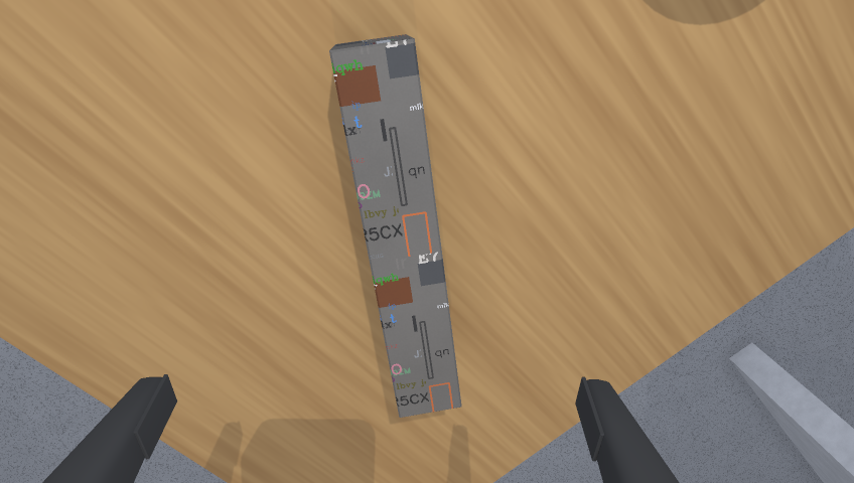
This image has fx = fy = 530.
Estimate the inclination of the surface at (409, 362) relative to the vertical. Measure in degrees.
90
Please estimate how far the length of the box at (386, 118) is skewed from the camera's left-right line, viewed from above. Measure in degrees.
83
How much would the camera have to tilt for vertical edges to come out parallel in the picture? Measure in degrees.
66
